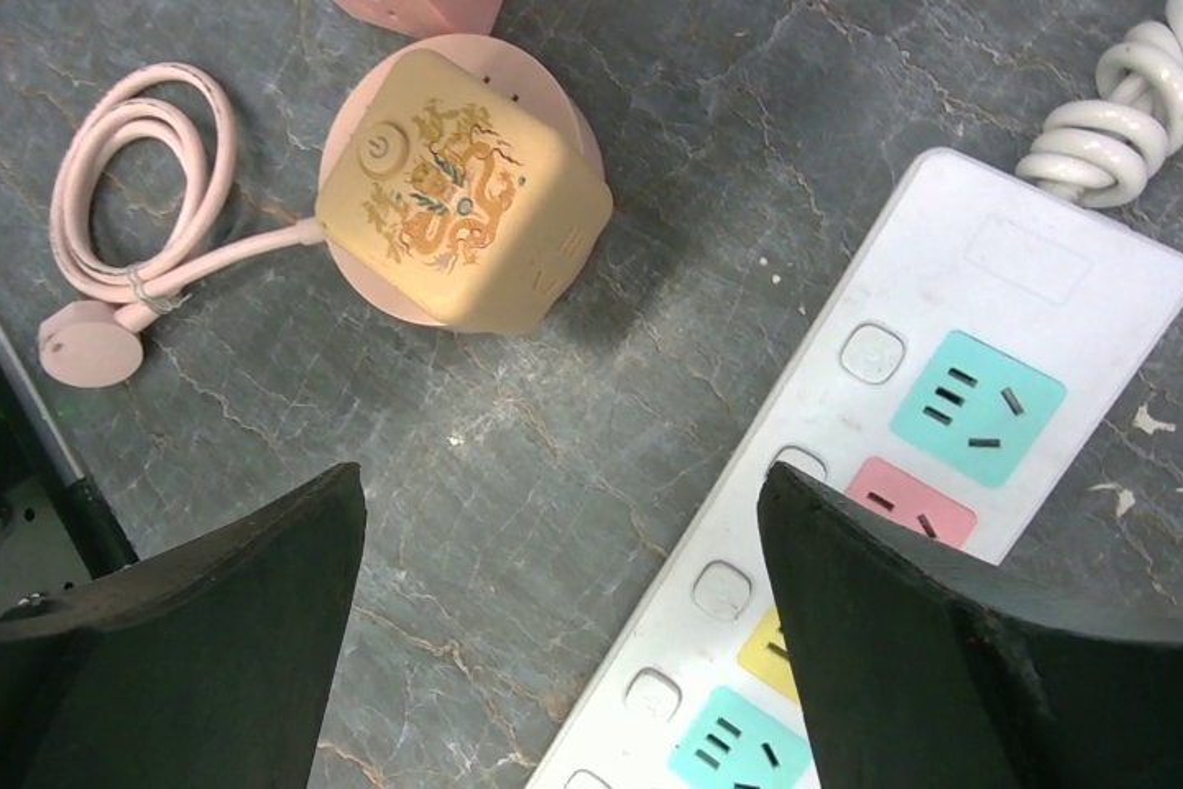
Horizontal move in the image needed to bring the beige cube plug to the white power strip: right.
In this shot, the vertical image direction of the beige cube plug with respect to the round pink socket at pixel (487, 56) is down.
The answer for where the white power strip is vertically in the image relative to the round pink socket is down.
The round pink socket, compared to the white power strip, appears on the left side in the image.
